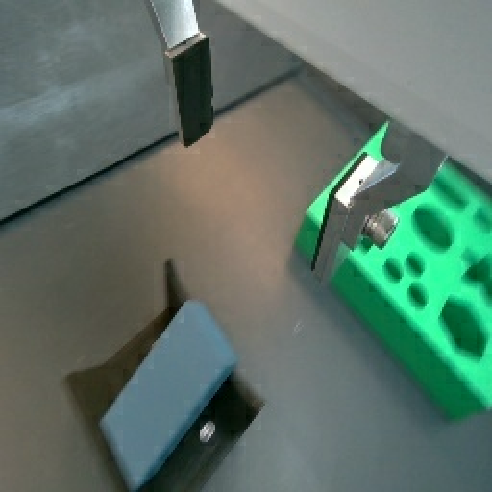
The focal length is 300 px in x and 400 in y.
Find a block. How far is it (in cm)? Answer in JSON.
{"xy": [193, 360], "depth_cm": 21.9}
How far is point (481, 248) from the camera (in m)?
0.375
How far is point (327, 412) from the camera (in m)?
0.304
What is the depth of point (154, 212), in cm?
37.1
